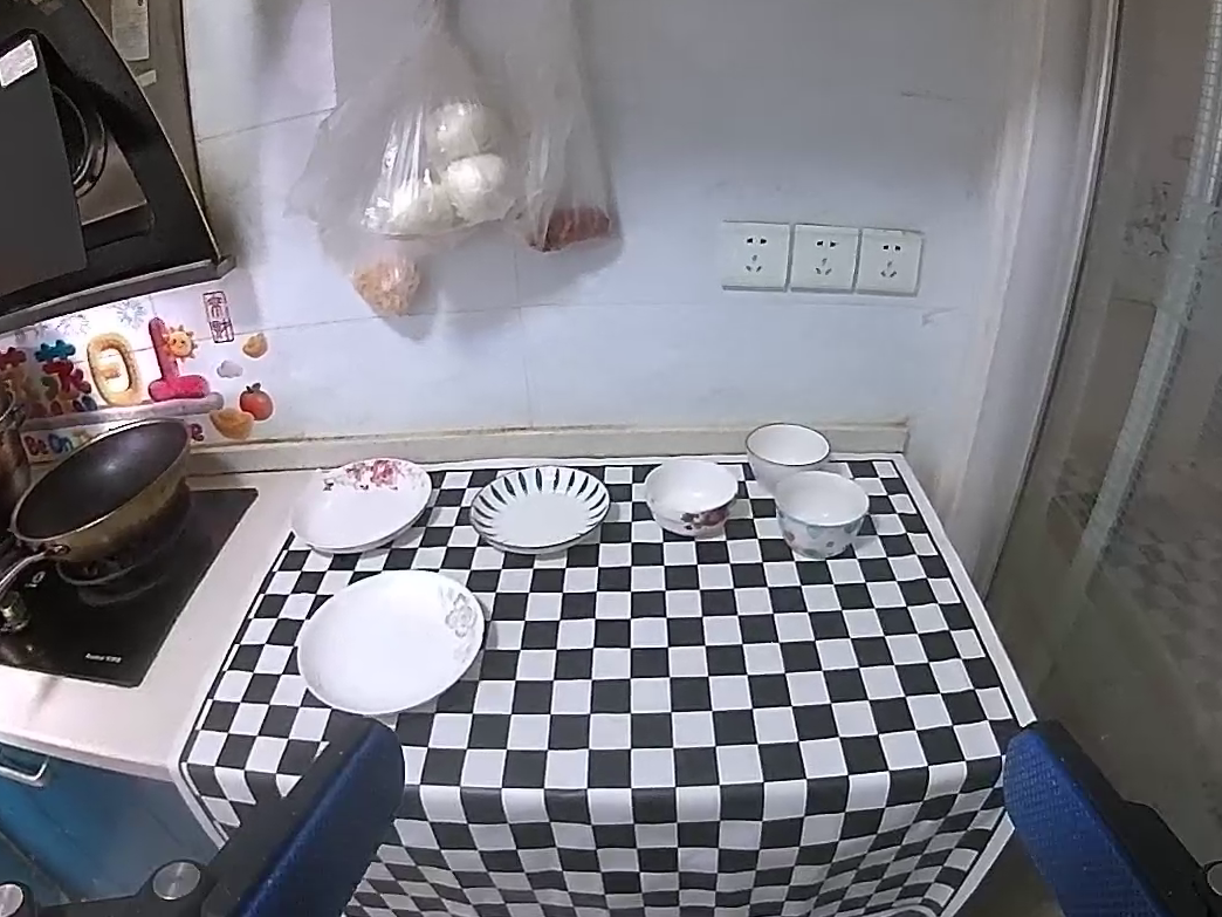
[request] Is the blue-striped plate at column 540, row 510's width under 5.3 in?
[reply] No
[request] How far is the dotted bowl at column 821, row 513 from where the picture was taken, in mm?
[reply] Approximately 821 mm
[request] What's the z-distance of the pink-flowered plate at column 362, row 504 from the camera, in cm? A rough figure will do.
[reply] Approximately 85 cm
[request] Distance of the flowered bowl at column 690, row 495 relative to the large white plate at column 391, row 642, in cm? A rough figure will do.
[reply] Approximately 38 cm
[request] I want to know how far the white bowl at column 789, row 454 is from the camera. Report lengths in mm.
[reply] Approximately 899 mm
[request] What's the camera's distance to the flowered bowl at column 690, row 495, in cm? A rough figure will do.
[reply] Approximately 87 cm
